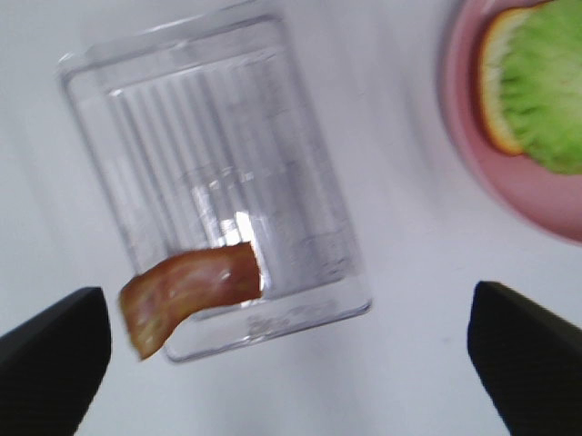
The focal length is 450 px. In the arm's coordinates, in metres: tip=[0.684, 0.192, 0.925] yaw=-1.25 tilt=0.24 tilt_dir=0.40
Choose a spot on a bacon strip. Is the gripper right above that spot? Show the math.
Bacon strip: at (193, 282)
Going straight down, the gripper lands at: (288, 207)
Error right in the picture: about -0.065 m
Error up in the picture: about -0.052 m
Picture right, in the arm's axes = (cos(yaw), sin(yaw)) = (cos(-1.25), sin(-1.25)) = (0.315, -0.949)
Picture up, in the arm's axes = (-sin(yaw), cos(yaw)) = (0.949, 0.315)
Move = error right * picture right + error up * picture up = -0.065 * (0.315, -0.949) + (-0.052) * (0.949, 0.315) = (-0.070, 0.045) m
Target = tip + move = (0.684, 0.192) + (-0.070, 0.045) = (0.614, 0.237) m
Distance to move = sqrt((-0.070)^2 + 0.045^2) = 0.083 m
Lined up (within 0.02 m)? 0.083 >= 0.02, so no
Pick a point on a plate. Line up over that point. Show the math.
Plate: at (544, 197)
Going straight down, the gripper lands at: (288, 207)
Error right in the picture: about 0.174 m
Error up in the picture: about 0.012 m
Picture right, in the arm's axes = (cos(yaw), sin(yaw)) = (cos(-1.25), sin(-1.25)) = (0.315, -0.949)
Picture up, in the arm's axes = (-sin(yaw), cos(yaw)) = (0.949, 0.315)
Move = error right * picture right + error up * picture up = 0.174 * (0.315, -0.949) + 0.012 * (0.949, 0.315) = (0.066, -0.161) m
Target = tip + move = (0.684, 0.192) + (0.066, -0.161) = (0.750, 0.031) m
Distance to move = sqrt(0.066^2 + (-0.161)^2) = 0.174 m
Lined up before the move (within 0.02 m)? 0.174 >= 0.02, so no
